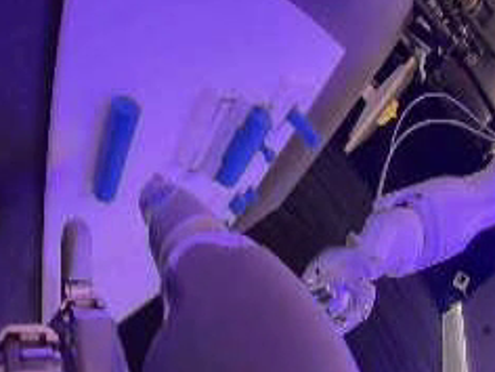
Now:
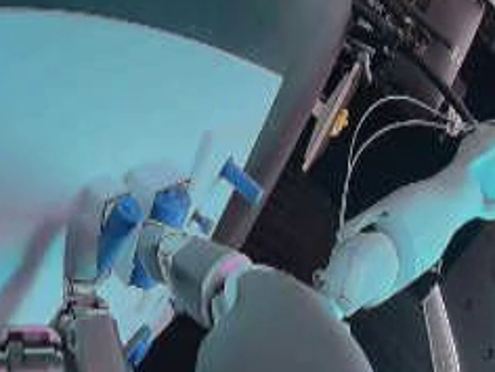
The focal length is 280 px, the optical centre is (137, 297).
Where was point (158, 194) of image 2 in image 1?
[254, 103]
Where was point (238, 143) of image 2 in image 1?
[303, 93]
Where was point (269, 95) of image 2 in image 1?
[331, 60]
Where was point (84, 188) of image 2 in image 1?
[207, 80]
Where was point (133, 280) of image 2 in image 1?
[219, 171]
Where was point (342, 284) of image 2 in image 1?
[372, 249]
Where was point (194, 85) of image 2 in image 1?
[285, 31]
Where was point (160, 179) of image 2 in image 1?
[255, 94]
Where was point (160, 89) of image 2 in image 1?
[265, 26]
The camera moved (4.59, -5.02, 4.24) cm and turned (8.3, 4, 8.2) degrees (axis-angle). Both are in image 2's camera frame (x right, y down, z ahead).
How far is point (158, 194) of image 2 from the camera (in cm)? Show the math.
In image 1: (254, 103)
Lens distortion: too large to triangulate
Depth ≈ 15.8 cm
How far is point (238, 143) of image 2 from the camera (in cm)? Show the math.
In image 1: (303, 93)
Lens distortion: too large to triangulate
Depth ≈ 27.1 cm
